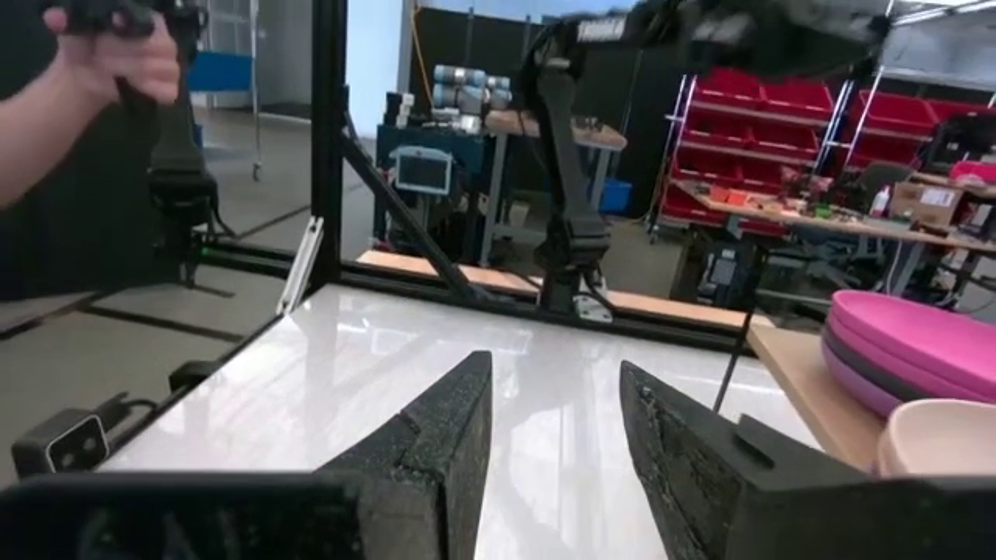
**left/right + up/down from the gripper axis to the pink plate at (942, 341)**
The alignment correction needed for the pink plate at (942, 341) in the gripper frame is 0.277 m right and 0.094 m down.

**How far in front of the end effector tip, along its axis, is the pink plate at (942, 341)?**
Only counting the approach direction, the pink plate at (942, 341) is forward of the fingertip plane by 0.195 m.

